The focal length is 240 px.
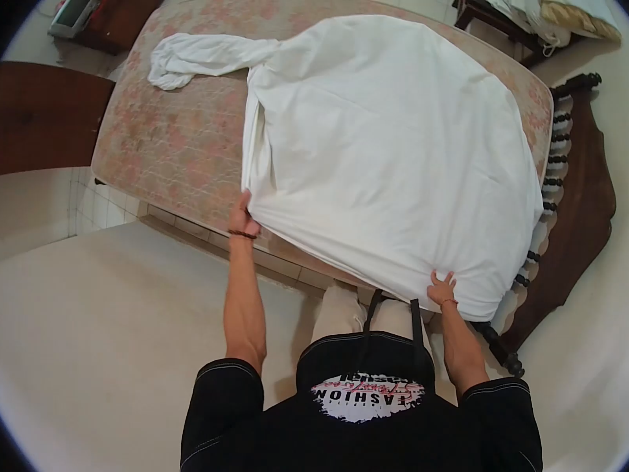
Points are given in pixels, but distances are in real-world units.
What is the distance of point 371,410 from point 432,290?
0.49 m

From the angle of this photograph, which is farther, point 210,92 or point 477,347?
point 210,92

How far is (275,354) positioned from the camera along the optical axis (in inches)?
30.84

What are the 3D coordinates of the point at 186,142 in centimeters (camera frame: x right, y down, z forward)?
(-47.1, -33.9, 75.4)

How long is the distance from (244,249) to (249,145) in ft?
0.84

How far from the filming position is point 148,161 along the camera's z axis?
0.79 meters

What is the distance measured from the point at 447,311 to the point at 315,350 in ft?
1.66

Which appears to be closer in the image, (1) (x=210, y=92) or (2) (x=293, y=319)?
(1) (x=210, y=92)

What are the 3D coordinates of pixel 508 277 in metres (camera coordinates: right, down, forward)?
(0.668, 0.143, 0.632)

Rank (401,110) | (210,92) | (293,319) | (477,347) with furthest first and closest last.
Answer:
(293,319) → (210,92) → (401,110) → (477,347)

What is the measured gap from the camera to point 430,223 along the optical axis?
2.232 ft

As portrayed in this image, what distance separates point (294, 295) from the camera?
119.2 cm

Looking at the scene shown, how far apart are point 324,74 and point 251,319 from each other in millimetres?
679

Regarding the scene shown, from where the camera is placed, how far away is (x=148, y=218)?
4.774ft

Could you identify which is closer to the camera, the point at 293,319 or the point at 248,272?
the point at 248,272

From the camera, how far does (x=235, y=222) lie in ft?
1.68

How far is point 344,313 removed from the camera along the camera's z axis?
62.3 cm

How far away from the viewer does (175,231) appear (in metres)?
1.34

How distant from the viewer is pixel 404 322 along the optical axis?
0.57 metres

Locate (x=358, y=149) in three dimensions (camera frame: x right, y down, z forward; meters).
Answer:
(0.125, -0.249, 0.661)

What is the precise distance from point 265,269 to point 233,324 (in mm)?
937

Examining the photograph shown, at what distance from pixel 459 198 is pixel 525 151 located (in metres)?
0.31

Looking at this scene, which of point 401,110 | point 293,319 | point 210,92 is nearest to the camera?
point 401,110
